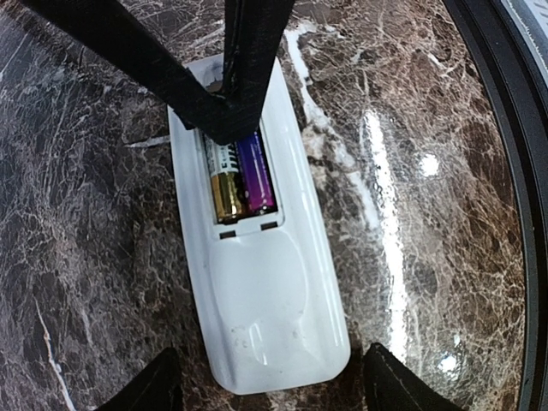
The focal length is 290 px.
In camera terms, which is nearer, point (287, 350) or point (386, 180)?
point (287, 350)

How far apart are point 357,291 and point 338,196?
0.123ft

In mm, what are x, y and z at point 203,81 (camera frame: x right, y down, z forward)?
(-25, -49, 106)

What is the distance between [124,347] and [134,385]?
0.053 m

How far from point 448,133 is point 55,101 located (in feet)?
0.701

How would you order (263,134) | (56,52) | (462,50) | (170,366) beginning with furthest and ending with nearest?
(56,52) → (462,50) → (263,134) → (170,366)

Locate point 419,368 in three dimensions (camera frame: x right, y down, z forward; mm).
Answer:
(62, 66, 96)

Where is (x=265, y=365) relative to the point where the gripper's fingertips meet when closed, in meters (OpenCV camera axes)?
(-0.003, -0.003, -0.007)

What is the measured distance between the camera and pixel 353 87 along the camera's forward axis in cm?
12.0

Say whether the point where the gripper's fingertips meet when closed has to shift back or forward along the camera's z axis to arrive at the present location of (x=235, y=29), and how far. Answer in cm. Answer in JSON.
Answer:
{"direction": "back", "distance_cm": 2.4}

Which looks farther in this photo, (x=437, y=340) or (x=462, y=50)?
(x=462, y=50)

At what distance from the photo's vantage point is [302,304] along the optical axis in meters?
0.088

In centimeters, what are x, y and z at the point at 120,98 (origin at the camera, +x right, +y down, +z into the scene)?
(-7.6, -5.6, 13.1)

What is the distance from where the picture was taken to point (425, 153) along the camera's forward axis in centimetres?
11.2

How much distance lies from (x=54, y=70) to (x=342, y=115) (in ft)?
0.595

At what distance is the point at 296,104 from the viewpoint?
0.397 feet

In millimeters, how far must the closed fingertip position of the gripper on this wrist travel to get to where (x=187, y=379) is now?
41

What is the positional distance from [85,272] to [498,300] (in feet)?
0.616

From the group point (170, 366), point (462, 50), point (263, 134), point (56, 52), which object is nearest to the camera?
point (170, 366)

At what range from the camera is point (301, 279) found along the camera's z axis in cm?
8.9

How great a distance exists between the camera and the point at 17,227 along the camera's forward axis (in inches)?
4.91

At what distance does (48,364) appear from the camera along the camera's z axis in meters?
0.109

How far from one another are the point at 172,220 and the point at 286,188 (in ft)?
0.168

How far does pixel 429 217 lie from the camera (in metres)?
0.107

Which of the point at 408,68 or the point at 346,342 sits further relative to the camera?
the point at 408,68

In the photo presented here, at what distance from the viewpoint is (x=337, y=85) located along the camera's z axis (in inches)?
4.77

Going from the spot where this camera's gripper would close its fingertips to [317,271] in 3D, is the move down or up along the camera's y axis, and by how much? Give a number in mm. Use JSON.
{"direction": "up", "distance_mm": 33}
